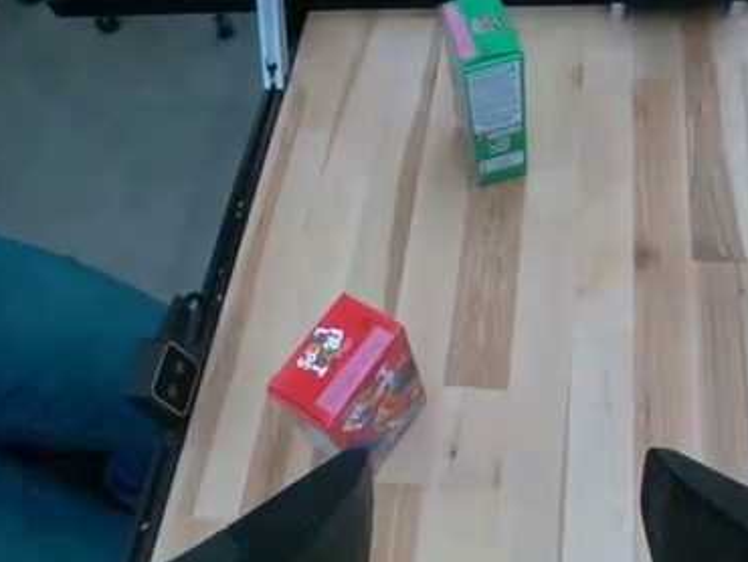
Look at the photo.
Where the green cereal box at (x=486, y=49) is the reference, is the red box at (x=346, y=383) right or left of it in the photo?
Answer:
Left
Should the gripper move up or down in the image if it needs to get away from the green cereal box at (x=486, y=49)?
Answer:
Down
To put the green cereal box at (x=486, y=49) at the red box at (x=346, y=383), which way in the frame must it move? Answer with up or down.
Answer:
Down
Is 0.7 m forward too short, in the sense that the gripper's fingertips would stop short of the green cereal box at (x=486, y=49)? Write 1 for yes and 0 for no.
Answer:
0
